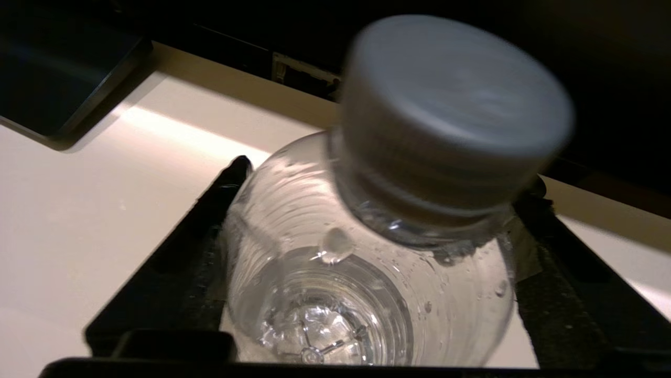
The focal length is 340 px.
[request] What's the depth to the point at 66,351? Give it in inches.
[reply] 7.1
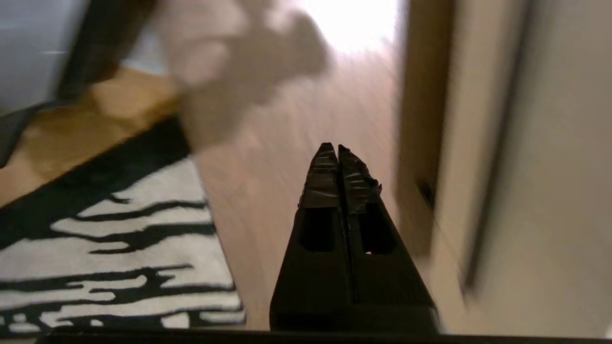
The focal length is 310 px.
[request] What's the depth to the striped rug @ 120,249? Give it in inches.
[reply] 27.2
